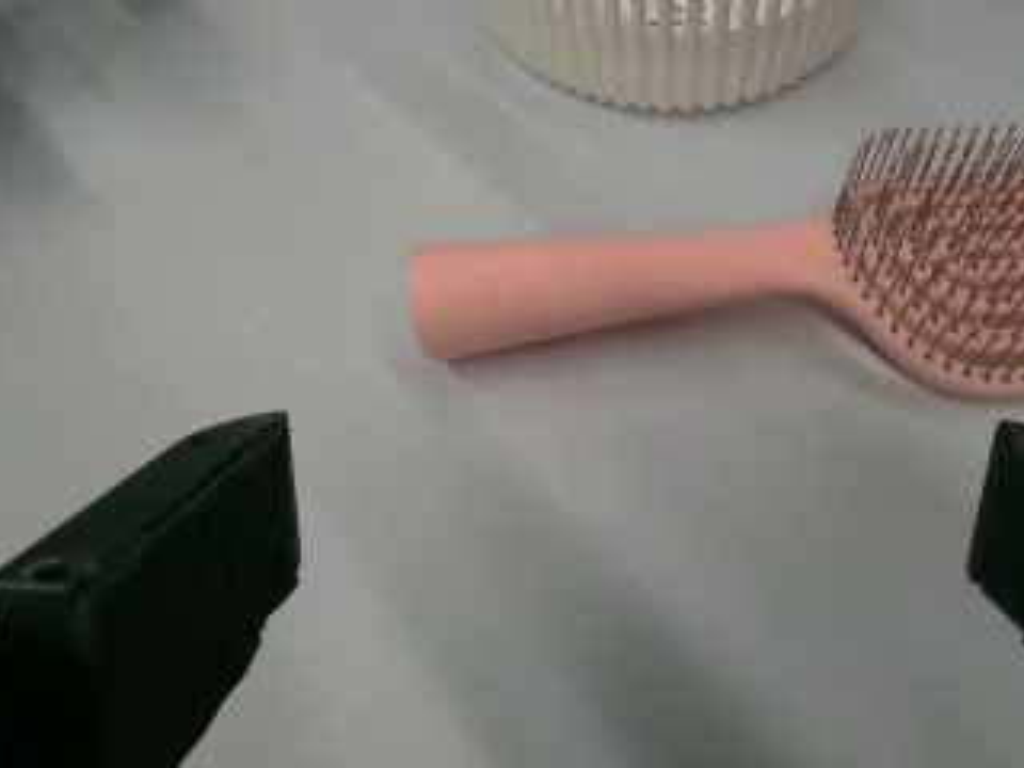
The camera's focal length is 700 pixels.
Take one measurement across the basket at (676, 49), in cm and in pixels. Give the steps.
True size: about 10.8 cm
Edges: (510, 56), (833, 56)
Size in pixels = 833 - 510 = 323 px
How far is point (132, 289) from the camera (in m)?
0.217
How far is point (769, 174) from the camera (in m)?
0.210
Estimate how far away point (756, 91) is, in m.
0.220
